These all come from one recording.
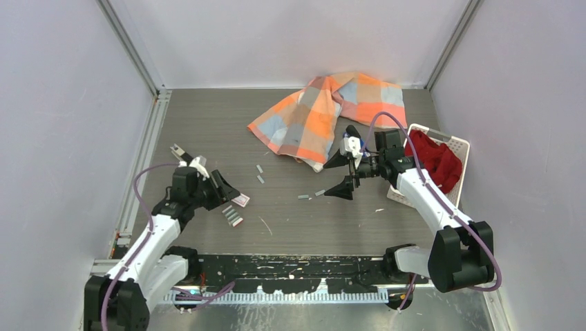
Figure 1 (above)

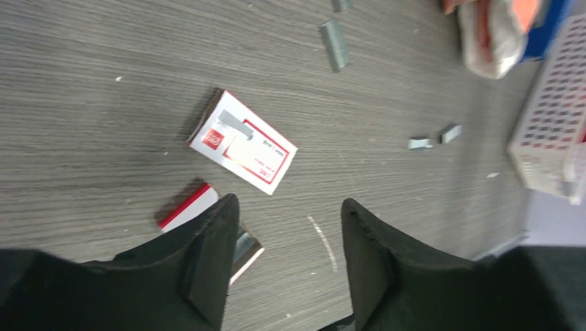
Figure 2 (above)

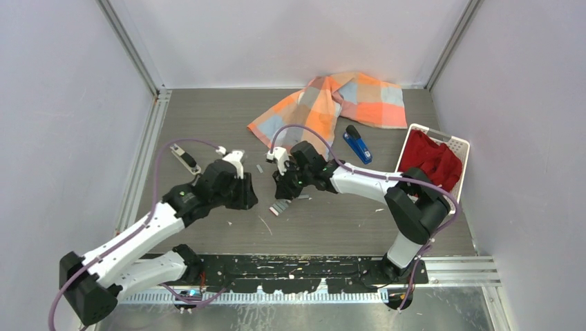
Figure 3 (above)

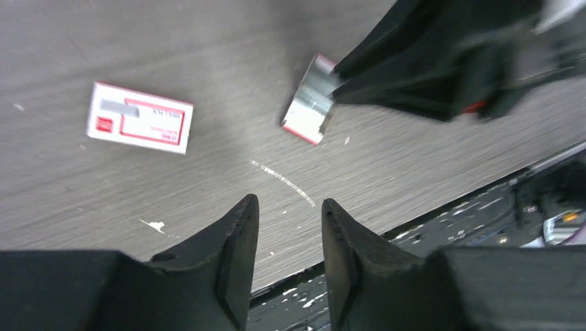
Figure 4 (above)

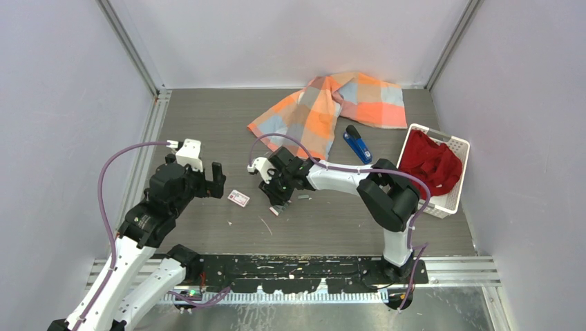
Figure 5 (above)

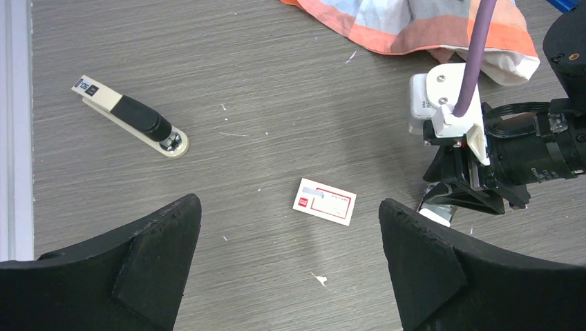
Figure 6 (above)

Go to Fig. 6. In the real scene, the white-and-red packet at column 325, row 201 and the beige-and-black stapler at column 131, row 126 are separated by 22.6cm, point to point.
